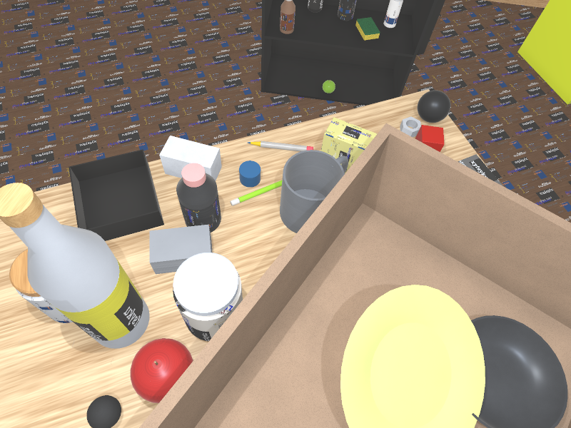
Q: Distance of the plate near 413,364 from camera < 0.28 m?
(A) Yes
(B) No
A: B
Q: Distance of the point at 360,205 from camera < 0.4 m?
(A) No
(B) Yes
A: A
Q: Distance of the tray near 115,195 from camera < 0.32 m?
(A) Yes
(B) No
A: B
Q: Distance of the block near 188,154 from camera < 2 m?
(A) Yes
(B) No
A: A
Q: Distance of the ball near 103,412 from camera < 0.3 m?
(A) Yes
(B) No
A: B
